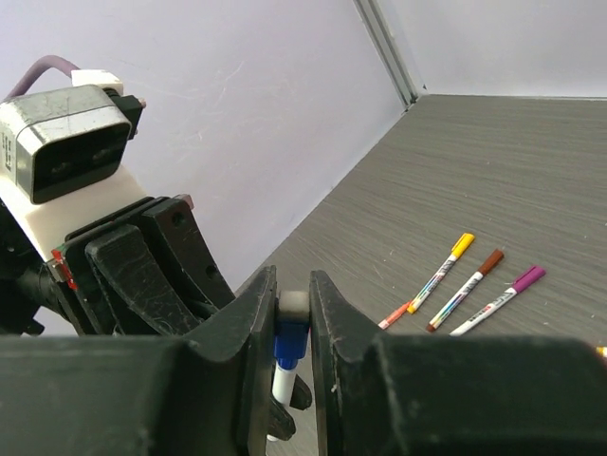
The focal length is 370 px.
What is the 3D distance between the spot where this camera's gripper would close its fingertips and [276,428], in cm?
7.5

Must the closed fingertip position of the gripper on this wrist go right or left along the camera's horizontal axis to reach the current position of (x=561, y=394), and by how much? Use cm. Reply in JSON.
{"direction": "right", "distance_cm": 2.4}

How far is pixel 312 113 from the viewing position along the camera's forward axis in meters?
0.79

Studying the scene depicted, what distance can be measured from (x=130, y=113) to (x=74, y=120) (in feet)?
0.11

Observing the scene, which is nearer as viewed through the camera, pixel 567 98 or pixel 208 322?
pixel 208 322

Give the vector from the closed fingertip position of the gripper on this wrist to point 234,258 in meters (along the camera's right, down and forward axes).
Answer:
(-0.136, 0.040, 0.661)

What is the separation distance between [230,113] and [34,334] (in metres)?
0.54

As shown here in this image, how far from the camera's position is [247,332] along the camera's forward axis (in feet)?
0.27

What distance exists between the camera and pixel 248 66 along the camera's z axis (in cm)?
69.4

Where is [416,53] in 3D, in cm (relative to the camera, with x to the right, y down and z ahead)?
(25.1, -37.8, 78.2)

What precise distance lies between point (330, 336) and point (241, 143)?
69.4cm

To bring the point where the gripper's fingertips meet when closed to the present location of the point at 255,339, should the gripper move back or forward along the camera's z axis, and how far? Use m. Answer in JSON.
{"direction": "back", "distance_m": 0.071}

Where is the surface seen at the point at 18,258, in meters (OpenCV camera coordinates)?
(-0.167, 0.016, 0.220)

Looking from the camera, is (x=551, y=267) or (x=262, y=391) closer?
(x=262, y=391)

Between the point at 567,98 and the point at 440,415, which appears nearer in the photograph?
the point at 440,415

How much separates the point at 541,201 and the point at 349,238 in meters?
0.30

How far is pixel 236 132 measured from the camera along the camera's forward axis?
0.72m

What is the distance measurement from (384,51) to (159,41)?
471 millimetres

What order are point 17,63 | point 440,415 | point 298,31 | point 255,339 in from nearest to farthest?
1. point 440,415
2. point 255,339
3. point 17,63
4. point 298,31

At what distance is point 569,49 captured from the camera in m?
0.55

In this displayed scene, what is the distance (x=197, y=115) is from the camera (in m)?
0.68

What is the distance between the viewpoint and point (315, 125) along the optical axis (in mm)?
805

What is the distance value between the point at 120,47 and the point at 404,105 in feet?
2.06

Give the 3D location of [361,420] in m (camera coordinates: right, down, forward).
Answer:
(0.008, 0.024, 0.047)

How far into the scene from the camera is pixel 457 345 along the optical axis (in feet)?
0.11

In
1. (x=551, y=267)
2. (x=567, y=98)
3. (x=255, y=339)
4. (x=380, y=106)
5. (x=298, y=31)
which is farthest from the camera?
(x=380, y=106)

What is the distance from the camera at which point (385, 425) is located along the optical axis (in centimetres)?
3.6
